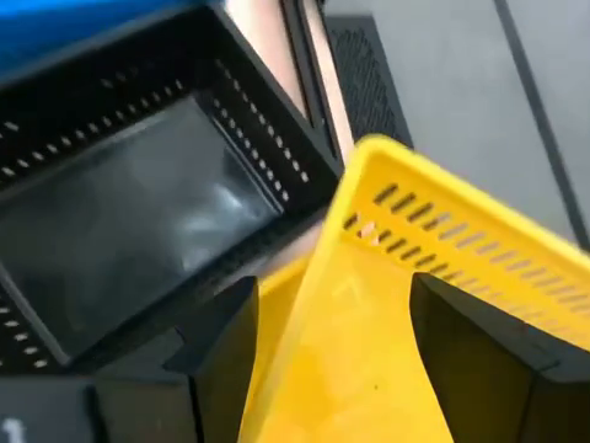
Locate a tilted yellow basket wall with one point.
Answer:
(477,271)

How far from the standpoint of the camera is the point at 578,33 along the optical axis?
6.158 feet

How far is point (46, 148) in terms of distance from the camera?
0.638 ft

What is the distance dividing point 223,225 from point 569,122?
6.566 feet

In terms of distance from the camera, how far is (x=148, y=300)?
0.206 m

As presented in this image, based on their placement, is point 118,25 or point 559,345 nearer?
point 559,345

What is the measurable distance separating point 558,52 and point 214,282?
7.225ft

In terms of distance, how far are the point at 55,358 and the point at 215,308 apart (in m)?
0.149

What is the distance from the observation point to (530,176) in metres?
1.595

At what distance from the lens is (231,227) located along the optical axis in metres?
0.228

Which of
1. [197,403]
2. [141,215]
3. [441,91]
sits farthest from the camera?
[441,91]

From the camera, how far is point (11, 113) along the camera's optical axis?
0.164 metres

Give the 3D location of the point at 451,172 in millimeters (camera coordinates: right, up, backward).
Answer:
(593, 184, -1499)

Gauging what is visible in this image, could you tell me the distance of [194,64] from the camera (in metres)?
0.213

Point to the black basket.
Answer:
[110, 234]

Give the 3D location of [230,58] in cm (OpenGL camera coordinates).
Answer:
(-3.2, 8.0, -19.5)

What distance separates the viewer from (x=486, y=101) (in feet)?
5.334

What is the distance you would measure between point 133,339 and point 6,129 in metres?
0.106

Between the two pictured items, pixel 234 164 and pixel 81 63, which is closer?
pixel 81 63
